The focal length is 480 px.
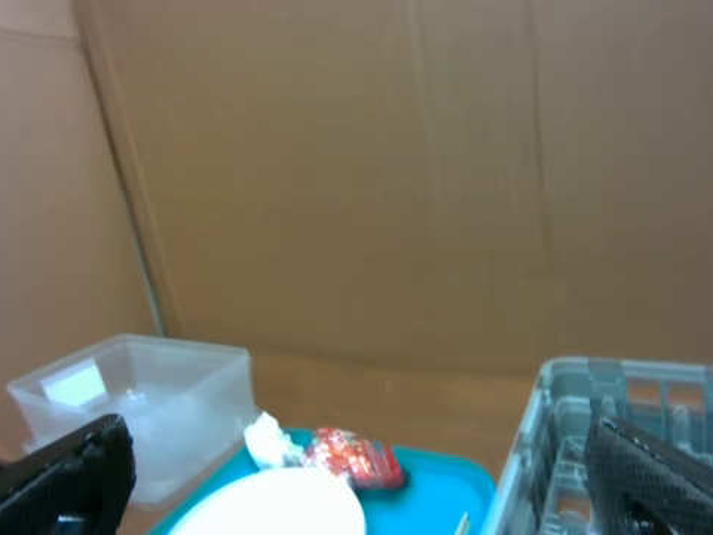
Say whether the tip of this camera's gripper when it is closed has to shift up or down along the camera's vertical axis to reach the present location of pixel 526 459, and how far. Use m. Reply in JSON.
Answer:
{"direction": "down", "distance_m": 0.117}

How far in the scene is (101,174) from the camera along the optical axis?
3.259 feet

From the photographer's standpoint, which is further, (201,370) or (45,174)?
(45,174)

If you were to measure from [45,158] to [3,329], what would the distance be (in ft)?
1.054

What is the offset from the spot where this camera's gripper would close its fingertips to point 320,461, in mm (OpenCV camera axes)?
(-40, 178, 434)

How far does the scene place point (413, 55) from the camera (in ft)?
2.063

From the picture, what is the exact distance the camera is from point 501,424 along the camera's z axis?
57.1cm

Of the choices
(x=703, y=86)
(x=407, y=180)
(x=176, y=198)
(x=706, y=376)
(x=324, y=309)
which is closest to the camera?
(x=706, y=376)

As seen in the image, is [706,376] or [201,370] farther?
[201,370]

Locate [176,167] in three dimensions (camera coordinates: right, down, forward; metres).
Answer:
(-0.347, -0.193, 0.928)

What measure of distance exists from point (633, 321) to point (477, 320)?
7.74 inches

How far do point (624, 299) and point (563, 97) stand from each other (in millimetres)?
253

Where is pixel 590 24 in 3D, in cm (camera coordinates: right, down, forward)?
(25.5, -26.5, 51.9)

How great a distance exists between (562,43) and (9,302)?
974 mm

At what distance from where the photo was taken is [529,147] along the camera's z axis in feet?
1.932

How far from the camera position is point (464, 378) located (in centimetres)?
69.4

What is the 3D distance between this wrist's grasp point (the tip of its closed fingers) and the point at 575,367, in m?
0.440

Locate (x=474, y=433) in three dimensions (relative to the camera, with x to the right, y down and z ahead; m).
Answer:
(0.139, 0.194, 0.564)

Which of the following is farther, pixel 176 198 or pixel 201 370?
pixel 176 198

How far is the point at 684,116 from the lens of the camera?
502mm

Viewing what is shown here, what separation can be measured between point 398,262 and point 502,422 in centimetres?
27.3

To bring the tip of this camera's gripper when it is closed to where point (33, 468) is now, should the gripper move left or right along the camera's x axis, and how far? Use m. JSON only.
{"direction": "left", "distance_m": 0.047}

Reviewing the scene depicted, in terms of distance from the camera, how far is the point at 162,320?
109.4 centimetres

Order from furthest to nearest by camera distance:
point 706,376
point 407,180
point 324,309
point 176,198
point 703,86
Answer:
1. point 176,198
2. point 324,309
3. point 407,180
4. point 703,86
5. point 706,376

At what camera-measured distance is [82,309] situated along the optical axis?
0.988m

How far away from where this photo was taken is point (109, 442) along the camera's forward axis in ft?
0.285

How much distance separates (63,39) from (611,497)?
112.2 centimetres
